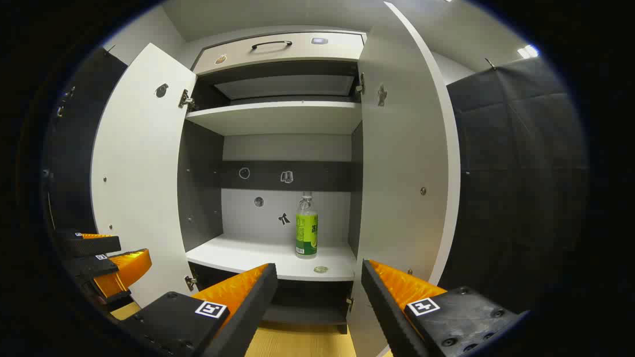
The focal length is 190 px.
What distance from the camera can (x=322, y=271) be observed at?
443mm

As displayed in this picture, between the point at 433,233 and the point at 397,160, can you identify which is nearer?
the point at 433,233

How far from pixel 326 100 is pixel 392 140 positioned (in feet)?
1.669

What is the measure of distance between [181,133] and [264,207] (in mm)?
455

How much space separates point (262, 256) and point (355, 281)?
30.0 centimetres

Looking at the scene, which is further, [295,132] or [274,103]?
[295,132]

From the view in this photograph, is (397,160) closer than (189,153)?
Yes

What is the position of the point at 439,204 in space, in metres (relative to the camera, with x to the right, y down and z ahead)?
(0.109, 0.026, 0.138)

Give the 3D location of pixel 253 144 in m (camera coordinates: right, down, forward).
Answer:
(-0.265, -0.162, 0.714)

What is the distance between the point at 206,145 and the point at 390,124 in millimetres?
580

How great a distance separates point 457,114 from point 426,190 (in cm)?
114.3

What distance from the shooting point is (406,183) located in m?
0.204

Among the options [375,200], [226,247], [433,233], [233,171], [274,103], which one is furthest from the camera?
[233,171]

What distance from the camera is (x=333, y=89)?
601mm

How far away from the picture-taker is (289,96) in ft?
2.162

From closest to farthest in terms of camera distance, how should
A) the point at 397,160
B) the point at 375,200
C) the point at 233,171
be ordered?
1. the point at 397,160
2. the point at 375,200
3. the point at 233,171

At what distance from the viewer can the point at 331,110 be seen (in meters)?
0.424

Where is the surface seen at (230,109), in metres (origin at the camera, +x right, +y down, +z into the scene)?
(-0.217, -0.198, 0.396)

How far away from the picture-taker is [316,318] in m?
0.480

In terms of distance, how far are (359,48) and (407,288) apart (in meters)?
0.598

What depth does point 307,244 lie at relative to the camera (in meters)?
0.538

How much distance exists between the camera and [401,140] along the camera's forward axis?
21.5cm

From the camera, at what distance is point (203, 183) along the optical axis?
0.546 meters
